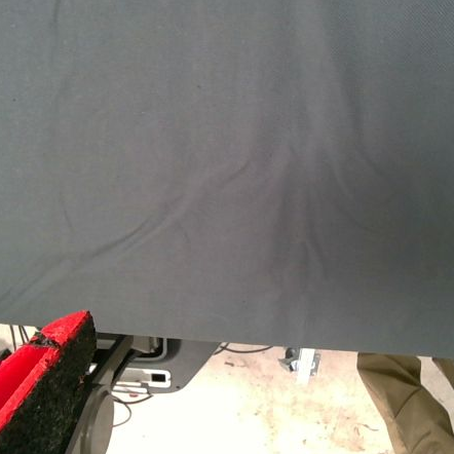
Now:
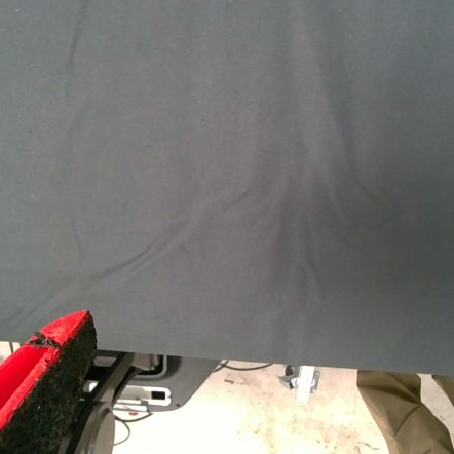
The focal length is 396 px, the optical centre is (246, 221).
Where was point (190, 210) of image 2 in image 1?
[186, 184]
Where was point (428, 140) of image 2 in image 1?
[441, 108]
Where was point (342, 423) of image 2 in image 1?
[342, 405]
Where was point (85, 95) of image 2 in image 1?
[71, 59]
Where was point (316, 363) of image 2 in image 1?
[318, 346]
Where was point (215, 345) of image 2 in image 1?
[213, 328]
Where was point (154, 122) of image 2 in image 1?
[146, 89]
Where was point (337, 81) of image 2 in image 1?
[343, 44]
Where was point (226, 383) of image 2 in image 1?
[226, 366]
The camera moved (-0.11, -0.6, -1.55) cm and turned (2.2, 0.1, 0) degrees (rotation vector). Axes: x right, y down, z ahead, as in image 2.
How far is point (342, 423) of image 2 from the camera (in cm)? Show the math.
In image 1: (342, 405)
Lens distortion: small
Without the rotation = (342, 405) rotated by (-2.2, -0.1, 0) degrees = (343, 424)
Shift in x = 343 − 342 = 1 px, too small to triangulate
Depth ≈ 143.5 cm
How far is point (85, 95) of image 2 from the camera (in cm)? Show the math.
In image 1: (71, 59)
Lens distortion: small
Without the rotation = (71, 59) rotated by (-2.2, -0.1, 0) degrees = (73, 76)
Shift in y = 76 − 95 = -19 px
Pixels from centre = 76 − 221 = -145 px
Depth = (focal length × move down − pixels from centre × move ahead) / shift = (396 × (-0.6) − (-145) × (-1.55)) / (-19) = (-237.6 − 224.75) / (-19) = -462.35 / (-19) = 24.3 cm
